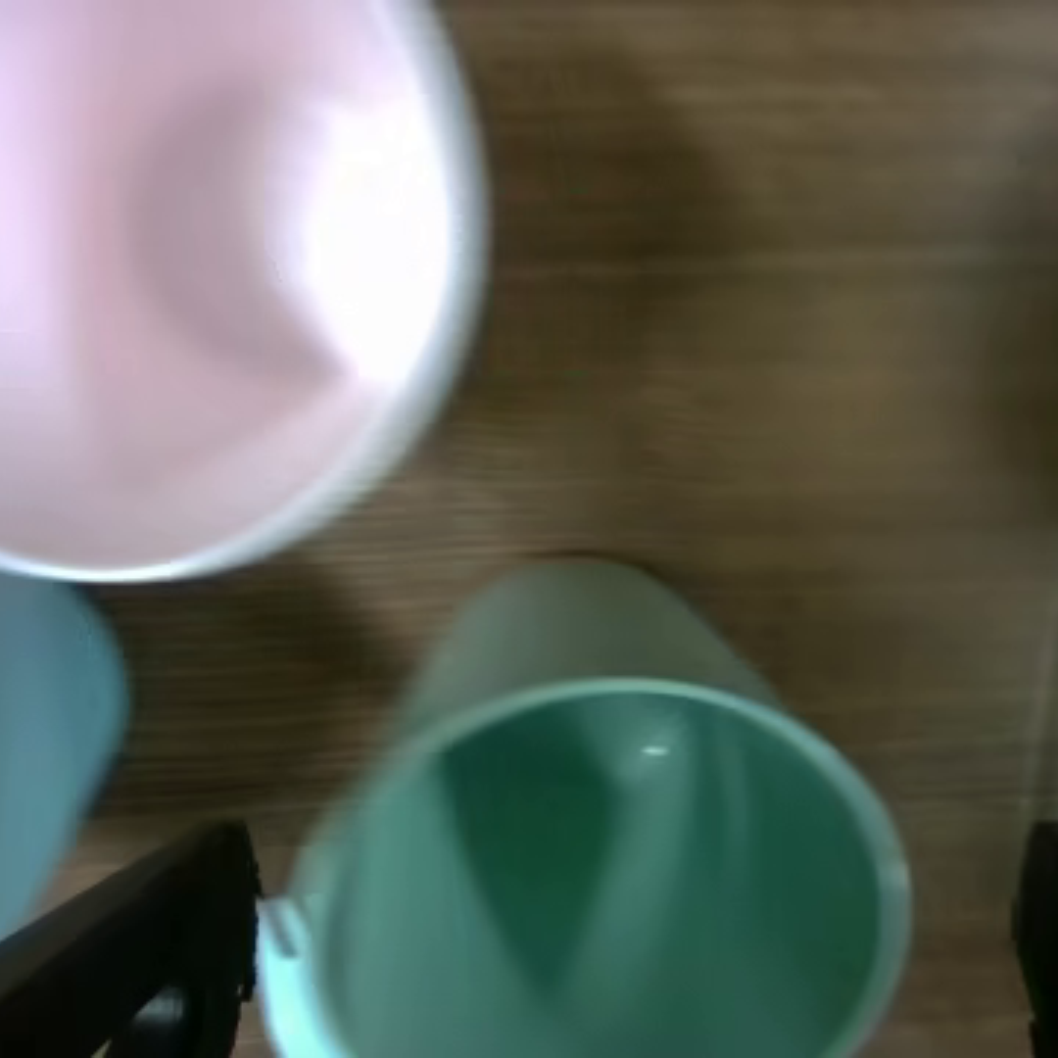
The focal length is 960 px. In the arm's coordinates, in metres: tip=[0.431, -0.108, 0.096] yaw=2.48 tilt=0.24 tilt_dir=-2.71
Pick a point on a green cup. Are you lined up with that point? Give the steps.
Green cup: at (609, 865)
Where the gripper would land: (586, 602)
Offset right in the image ≈ 0.004 m
Offset up in the image ≈ -0.052 m
Image right, in the arm's axes = (cos(yaw), sin(yaw)) = (cos(2.48), sin(2.48)) = (-0.789, 0.614)
Image up, in the arm's axes = (-sin(yaw), cos(yaw)) = (-0.614, -0.789)
Move = offset right * image right + offset up * image up = 0.004 * (-0.789, 0.614) + (-0.052) * (-0.614, -0.789) = (0.029, 0.043) m
Goal = tip + move = (0.431, -0.108) + (0.029, 0.043) = (0.460, -0.065) m
Distance to move = sqrt(0.029^2 + 0.043^2) = 0.052 m
Lined up (within 0.02 m)? 0.052 >= 0.02, so no
